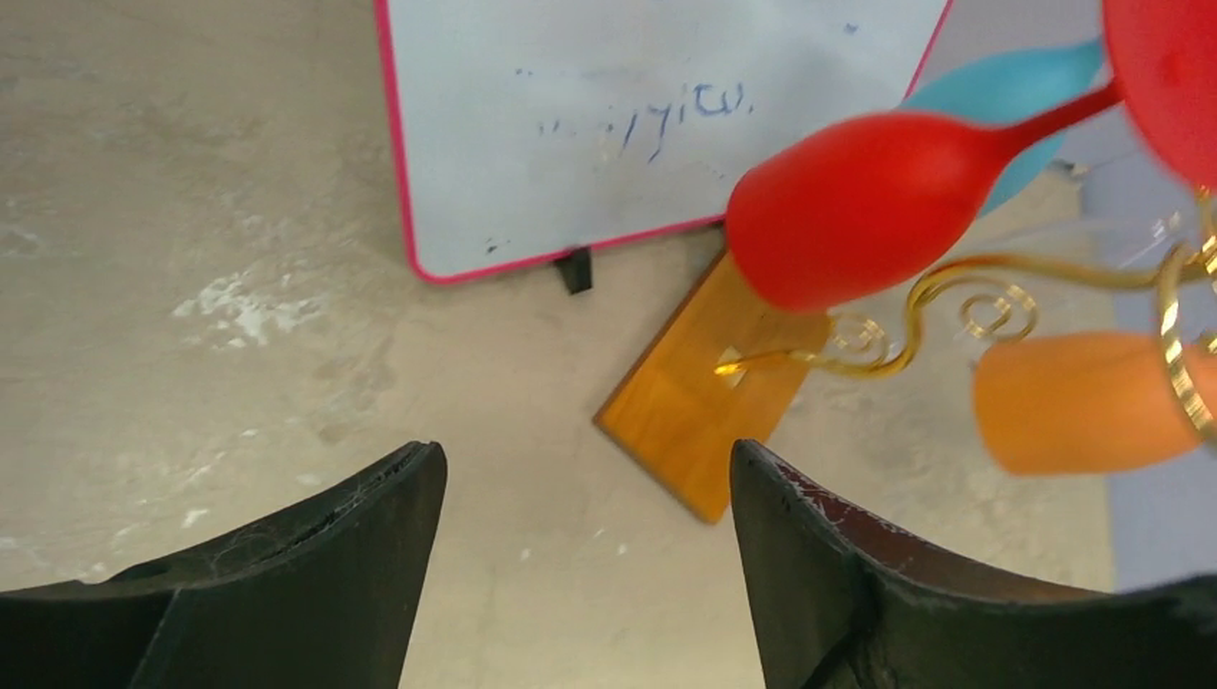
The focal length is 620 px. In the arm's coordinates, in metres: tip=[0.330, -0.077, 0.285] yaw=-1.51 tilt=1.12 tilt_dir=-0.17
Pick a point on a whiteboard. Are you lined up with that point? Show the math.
Whiteboard: pixel (645, 115)
Spot straight below the gripper: (419, 481)
Gap right in the picture ≈ 0.104 m
Gap up in the picture ≈ 0.222 m
Picture right, in the arm's axes = (cos(yaw), sin(yaw)) = (cos(-1.51), sin(-1.51)) = (0.061, -0.998)
Picture up, in the arm's axes = (-sin(yaw), cos(yaw)) = (0.998, 0.061)
Move = gap right · picture right + gap up · picture up = 0.104 · (0.061, -0.998) + 0.222 · (0.998, 0.061) = (0.228, -0.090) m
New position = tip + move = (0.330, -0.077) + (0.228, -0.090) = (0.558, -0.167) m
Length of the move = √(0.228² + (-0.090)²) = 0.245 m
Lined up (within 0.02 m)? 0.245 ≥ 0.02, so no
